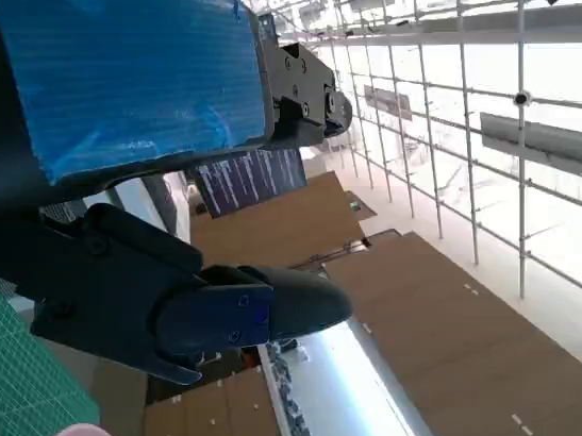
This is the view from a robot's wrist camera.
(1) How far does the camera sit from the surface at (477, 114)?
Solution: 3.893 m
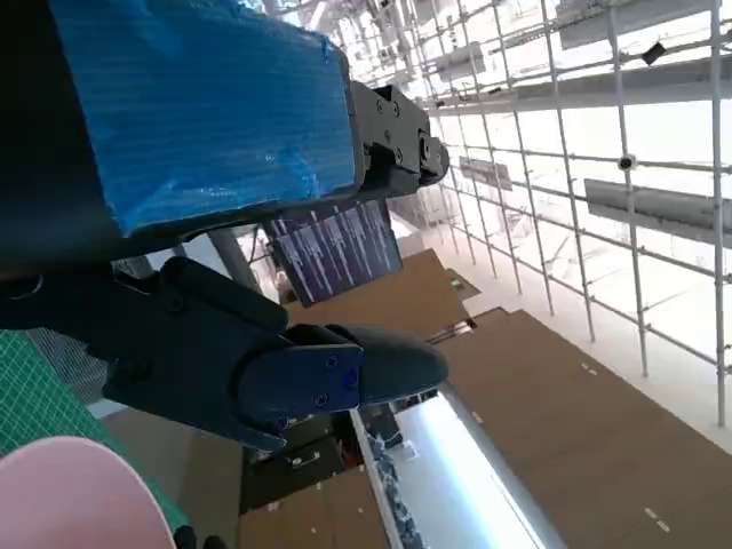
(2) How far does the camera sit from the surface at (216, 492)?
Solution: 2.262 m
